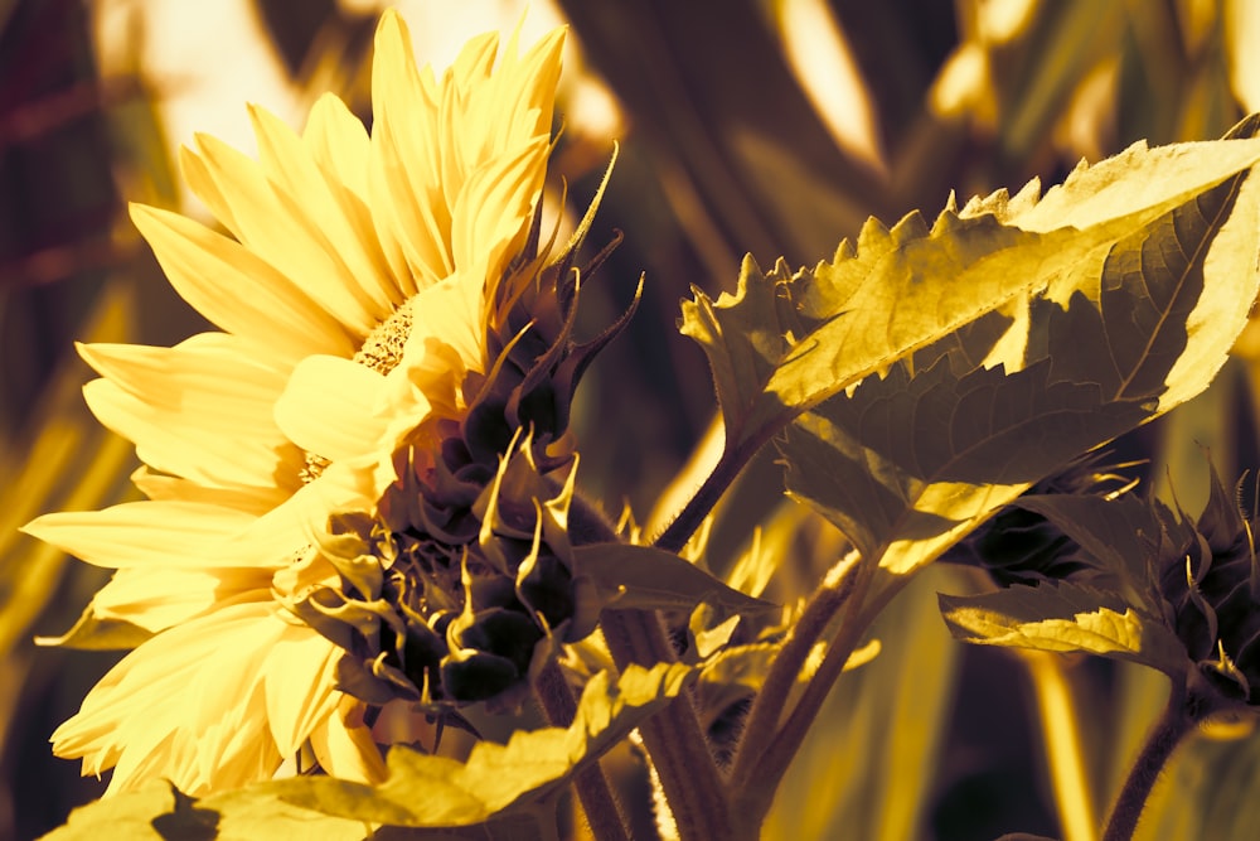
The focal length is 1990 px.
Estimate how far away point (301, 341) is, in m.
0.444
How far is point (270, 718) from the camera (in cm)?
38.5
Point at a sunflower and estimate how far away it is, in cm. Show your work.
Location: (296, 404)
Opposite edges: (126, 788), (479, 38)
Apparent span = sqrt((479 - 126)^2 + (788 - 38)^2) = 829 px
True span: about 16.7 cm
Depth = focal length * true span / apparent span = 1990 * 16.7 / 829 = 40.1 cm
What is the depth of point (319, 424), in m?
0.370
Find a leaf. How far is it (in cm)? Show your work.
Location: (494, 762)
Opposite edges: (256, 796), (691, 678)
Apparent span = sqrt((691 - 256)^2 + (796 - 678)^2) = 451 px
True span: about 7.3 cm
Depth = focal length * true span / apparent span = 1990 * 7.3 / 451 = 32.2 cm
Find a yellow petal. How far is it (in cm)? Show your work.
Location: (407, 158)
Opposite edges: (387, 11), (422, 284)
Apparent span = sqrt((422 - 387)^2 + (284 - 11)^2) = 275 px
True span: about 5.6 cm
Depth = focal length * true span / apparent span = 1990 * 5.6 / 275 = 40.5 cm
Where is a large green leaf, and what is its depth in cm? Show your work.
Location: (1066, 624)
Opposite edges: (940, 604), (1179, 642)
Apparent span = sqrt((1179 - 940)^2 + (642 - 604)^2) = 242 px
True span: about 4.3 cm
Depth = focal length * true span / apparent span = 1990 * 4.3 / 242 = 35.4 cm
